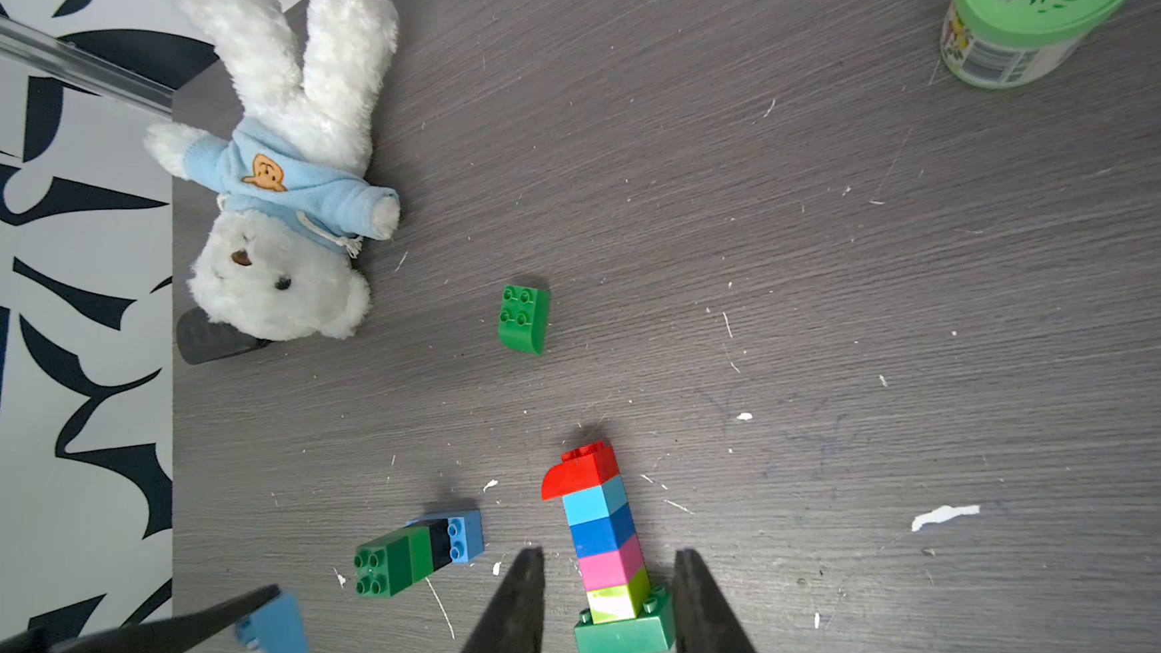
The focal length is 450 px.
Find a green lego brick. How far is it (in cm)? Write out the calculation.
Pixel: (526, 304)
Opposite edges: (518, 349), (528, 287)
Size in pixels = sqrt((528 - 518)^2 + (349 - 287)^2) = 63 px
Actual size ≈ 4.6 cm
Depth = focal length * actual size / size in pixels = 450 * 4.6 / 63 = 32.9 cm
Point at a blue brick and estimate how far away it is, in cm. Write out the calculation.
Pixel: (602, 534)
Opposite edges: (574, 545), (633, 521)
Size in pixels = sqrt((633 - 574)^2 + (545 - 521)^2) = 64 px
Actual size ≈ 4.1 cm
Depth = focal length * actual size / size in pixels = 450 * 4.1 / 64 = 28.8 cm
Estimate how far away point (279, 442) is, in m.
0.500
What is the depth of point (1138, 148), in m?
0.221
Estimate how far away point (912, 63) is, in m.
0.265
